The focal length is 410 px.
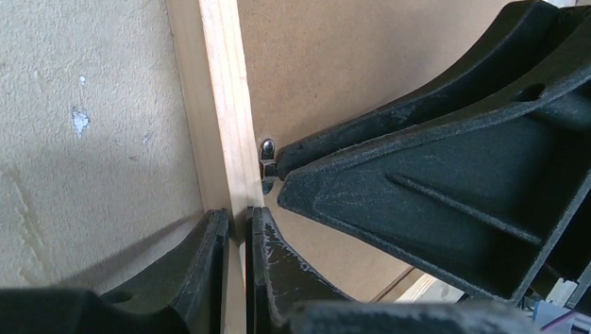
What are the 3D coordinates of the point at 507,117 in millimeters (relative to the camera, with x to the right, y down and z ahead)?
(63, -15, 125)

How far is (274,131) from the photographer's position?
172mm

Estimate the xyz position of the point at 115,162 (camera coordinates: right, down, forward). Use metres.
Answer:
(-0.059, -0.001, 0.129)

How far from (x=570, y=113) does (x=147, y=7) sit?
0.134 meters

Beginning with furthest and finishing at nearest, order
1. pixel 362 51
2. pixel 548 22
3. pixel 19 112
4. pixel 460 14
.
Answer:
pixel 460 14
pixel 362 51
pixel 548 22
pixel 19 112

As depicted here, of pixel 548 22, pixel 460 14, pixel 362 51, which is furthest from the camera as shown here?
pixel 460 14

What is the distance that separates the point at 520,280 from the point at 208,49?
0.400 feet

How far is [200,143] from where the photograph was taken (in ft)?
0.472

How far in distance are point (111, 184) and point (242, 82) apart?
0.180 feet

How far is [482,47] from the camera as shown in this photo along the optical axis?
166 mm

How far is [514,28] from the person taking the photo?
0.521ft

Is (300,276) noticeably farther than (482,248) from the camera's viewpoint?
No

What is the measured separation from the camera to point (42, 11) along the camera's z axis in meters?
0.105

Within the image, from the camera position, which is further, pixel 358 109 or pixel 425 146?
pixel 358 109

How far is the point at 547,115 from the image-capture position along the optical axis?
126mm

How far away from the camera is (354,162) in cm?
13.4

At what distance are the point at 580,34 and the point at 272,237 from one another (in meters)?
0.110

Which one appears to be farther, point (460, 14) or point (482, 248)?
point (460, 14)

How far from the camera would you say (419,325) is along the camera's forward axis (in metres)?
0.033

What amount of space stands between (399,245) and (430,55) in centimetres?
15.5

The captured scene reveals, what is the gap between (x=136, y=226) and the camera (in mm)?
138

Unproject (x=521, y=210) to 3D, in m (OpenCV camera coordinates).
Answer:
(0.074, 0.014, 0.139)

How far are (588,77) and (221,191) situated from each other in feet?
0.379
